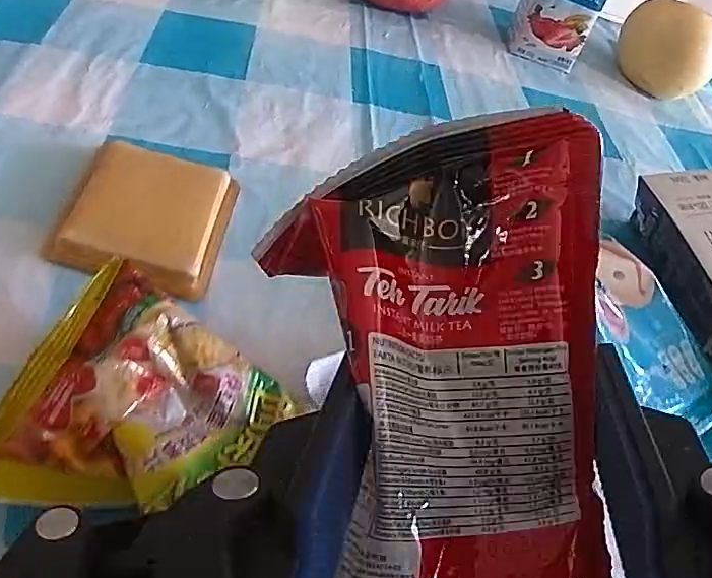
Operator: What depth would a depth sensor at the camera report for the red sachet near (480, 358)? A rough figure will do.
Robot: 11 centimeters
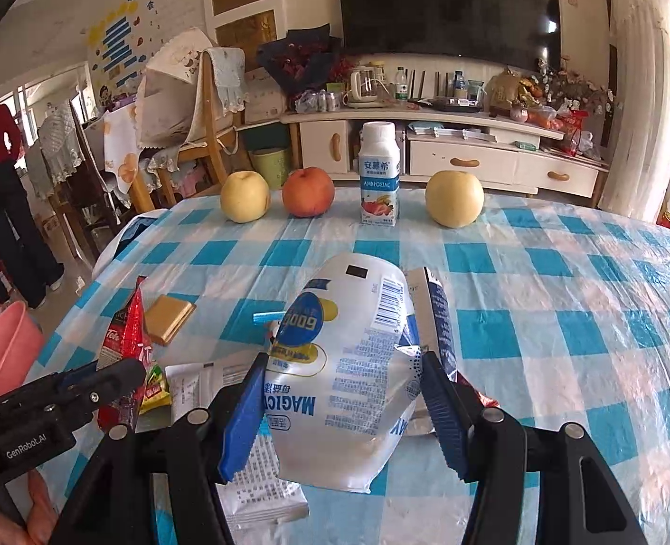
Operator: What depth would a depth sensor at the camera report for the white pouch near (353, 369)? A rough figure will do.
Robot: 10 centimeters
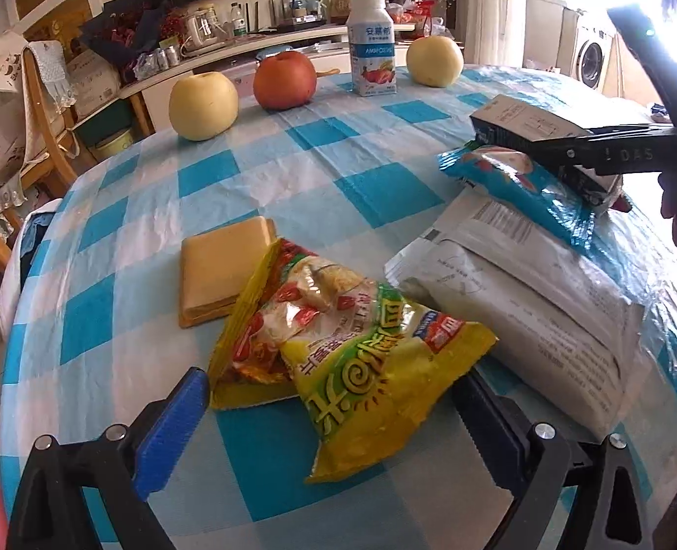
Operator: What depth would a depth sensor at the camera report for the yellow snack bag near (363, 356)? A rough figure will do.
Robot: 10 centimeters
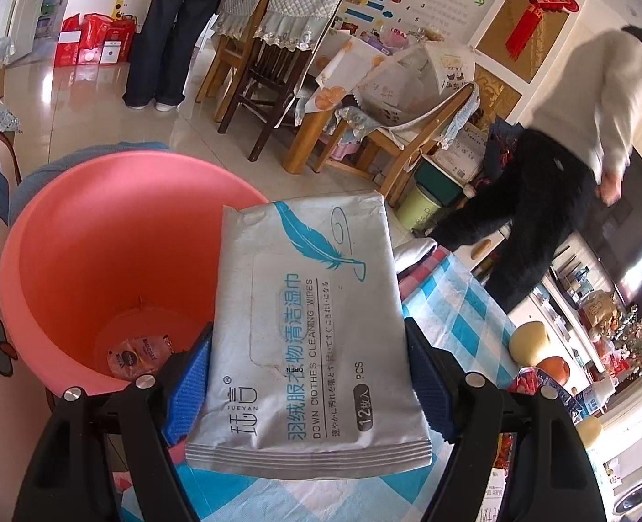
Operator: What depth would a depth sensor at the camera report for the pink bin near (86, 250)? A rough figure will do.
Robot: 20 centimeters
